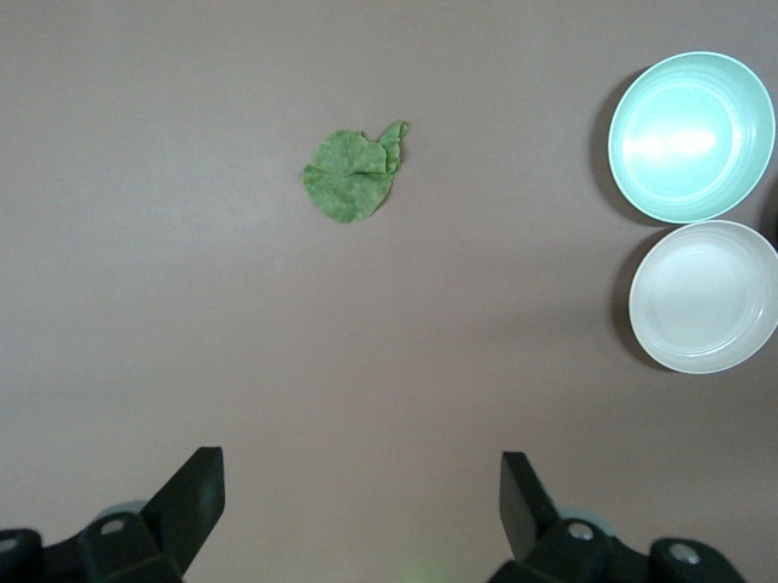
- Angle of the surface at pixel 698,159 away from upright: 88°
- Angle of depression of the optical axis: 81°
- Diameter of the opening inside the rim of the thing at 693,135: 7.3 inches
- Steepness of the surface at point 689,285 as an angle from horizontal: 0°
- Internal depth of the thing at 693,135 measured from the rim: 0.6 inches
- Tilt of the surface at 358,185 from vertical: 77°
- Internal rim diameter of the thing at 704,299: 7.2 inches
